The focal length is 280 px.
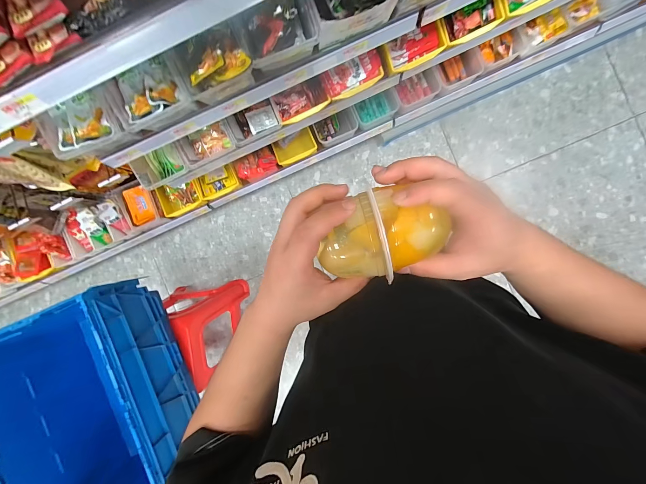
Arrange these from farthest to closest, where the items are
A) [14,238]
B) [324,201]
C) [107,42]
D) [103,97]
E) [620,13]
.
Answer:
[14,238], [620,13], [103,97], [107,42], [324,201]

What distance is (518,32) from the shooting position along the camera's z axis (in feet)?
3.509

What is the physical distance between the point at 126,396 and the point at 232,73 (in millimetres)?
790

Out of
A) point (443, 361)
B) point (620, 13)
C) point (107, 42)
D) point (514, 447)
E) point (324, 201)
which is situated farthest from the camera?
point (620, 13)

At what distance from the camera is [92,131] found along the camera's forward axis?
628mm

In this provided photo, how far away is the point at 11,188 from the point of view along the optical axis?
3.369 feet

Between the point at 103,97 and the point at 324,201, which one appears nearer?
the point at 324,201

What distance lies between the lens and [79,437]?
34.65 inches

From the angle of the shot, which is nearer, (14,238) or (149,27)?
(149,27)

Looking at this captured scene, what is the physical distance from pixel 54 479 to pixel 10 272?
0.999 meters

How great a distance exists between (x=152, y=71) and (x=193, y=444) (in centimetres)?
72.0

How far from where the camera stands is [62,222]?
1227mm

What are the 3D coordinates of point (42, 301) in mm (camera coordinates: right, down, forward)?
(-1571, 335, 1550)

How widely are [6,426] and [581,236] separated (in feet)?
7.163

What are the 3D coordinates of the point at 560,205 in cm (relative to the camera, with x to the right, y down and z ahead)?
(109.5, -16.9, 127.7)

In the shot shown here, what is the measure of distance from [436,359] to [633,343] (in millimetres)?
219

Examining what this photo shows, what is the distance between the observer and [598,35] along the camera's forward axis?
44.78 inches

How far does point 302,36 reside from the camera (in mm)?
634

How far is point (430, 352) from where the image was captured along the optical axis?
1.379 feet

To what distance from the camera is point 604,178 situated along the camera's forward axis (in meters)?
1.262

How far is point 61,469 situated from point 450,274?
49.27 inches

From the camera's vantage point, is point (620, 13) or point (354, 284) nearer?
point (354, 284)

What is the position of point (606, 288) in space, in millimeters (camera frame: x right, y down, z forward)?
(258, 43, 252)
